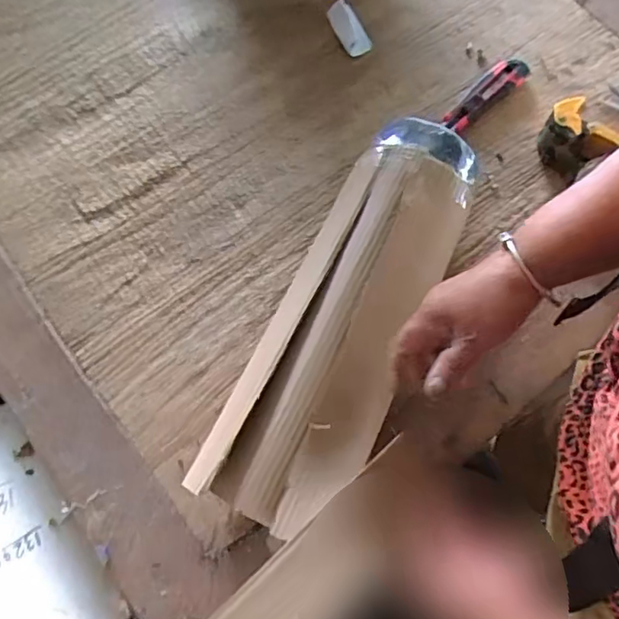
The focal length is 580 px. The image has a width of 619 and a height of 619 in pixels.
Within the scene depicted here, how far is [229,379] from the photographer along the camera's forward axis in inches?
25.52

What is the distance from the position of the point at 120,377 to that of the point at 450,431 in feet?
1.197

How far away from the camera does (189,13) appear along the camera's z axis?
0.808 metres

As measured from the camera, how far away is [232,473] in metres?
0.524

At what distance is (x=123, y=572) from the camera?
589 millimetres

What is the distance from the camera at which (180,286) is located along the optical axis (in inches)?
26.99

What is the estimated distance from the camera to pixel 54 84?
0.758 metres

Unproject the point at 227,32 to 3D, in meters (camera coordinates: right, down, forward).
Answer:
(-0.112, -0.381, 0.796)

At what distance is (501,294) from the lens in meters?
0.393

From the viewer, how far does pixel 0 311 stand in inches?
26.18

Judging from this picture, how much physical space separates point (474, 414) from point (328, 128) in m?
0.407

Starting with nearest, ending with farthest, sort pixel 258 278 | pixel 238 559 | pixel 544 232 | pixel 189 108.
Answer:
1. pixel 544 232
2. pixel 238 559
3. pixel 258 278
4. pixel 189 108

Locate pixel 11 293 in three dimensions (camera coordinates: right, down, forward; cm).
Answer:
(-33.8, -1.8, 67.1)

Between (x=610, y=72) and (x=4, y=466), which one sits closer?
(x=4, y=466)

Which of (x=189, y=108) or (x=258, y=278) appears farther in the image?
(x=189, y=108)

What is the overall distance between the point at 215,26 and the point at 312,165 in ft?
0.848

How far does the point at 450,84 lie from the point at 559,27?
193 millimetres

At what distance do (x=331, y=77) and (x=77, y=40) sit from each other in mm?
342

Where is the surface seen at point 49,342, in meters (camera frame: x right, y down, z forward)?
(-0.291, 0.037, 0.661)

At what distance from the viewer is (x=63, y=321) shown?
66.7 cm

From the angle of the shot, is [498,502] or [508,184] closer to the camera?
[508,184]

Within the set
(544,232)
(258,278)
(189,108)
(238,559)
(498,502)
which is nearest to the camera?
(544,232)

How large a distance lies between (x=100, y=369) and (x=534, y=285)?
47.1cm
